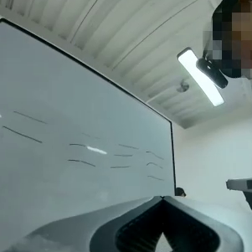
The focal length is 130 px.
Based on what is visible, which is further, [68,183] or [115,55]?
[115,55]

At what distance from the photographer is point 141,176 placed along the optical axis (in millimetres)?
592

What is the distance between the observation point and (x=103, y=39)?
1.594 meters

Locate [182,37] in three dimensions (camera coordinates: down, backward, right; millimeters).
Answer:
(-1192, -1355, 688)

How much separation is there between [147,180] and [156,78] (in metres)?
1.861

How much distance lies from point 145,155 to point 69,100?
0.448 metres

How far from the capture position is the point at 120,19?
1.330m

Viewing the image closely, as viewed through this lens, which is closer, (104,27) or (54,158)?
(54,158)

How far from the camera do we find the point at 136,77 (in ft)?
6.911

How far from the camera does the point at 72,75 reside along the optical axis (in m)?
0.549

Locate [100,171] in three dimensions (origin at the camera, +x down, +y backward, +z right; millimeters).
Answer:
(176, -482, -104)

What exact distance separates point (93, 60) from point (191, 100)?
200.4 centimetres

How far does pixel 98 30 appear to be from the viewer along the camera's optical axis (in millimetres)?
1492

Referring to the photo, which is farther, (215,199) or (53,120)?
(215,199)

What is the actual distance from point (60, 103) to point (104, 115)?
19.5cm

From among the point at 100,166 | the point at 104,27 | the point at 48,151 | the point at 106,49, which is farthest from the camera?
the point at 106,49

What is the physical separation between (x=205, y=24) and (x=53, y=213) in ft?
6.820

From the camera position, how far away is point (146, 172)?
2.057 ft

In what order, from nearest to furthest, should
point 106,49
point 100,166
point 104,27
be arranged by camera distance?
point 100,166
point 104,27
point 106,49

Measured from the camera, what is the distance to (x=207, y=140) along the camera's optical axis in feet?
7.817

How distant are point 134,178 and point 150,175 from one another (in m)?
0.112

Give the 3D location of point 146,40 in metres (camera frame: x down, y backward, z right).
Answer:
(-1.158, -1.519, 0.222)

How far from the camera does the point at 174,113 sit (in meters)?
2.834
